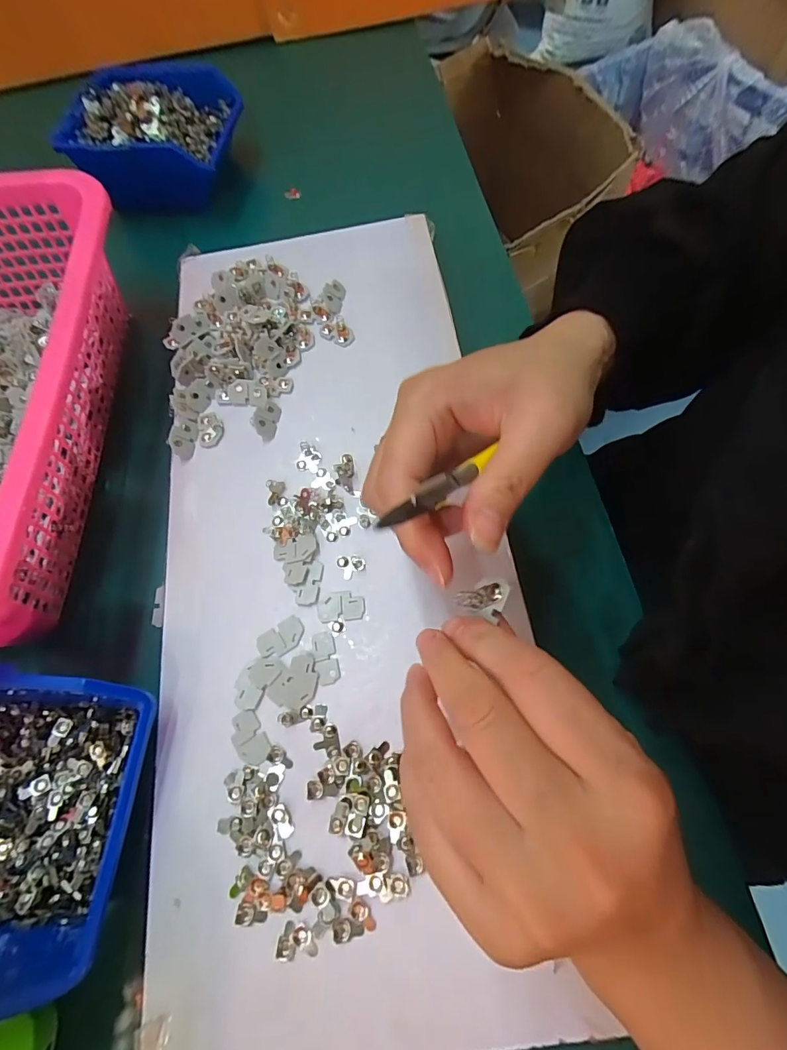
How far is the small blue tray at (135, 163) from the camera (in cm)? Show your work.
Edges: (52, 136), (233, 136)
Physical size ≈ 16.7 cm
Size in pixels = 233 - 52 = 181 px
Focal length ≈ 450 px
Distance from the camera = focal length · physical size / size in pixels = 450 · 16.7 / 181 = 41.5 cm
